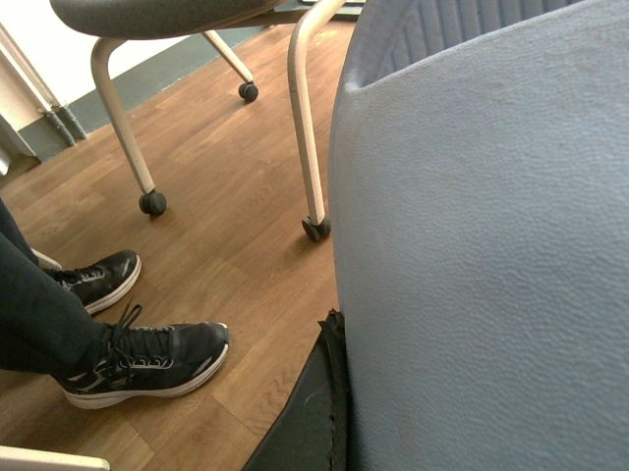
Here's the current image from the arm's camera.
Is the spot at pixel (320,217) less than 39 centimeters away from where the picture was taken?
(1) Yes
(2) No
2
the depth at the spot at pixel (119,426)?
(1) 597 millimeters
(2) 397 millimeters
1
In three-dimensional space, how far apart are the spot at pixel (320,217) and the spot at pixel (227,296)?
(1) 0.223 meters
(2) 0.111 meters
1
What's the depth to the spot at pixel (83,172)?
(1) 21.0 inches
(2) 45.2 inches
2
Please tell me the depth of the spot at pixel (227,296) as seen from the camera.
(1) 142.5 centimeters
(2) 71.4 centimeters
2
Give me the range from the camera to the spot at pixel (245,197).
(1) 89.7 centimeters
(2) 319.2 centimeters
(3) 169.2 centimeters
1
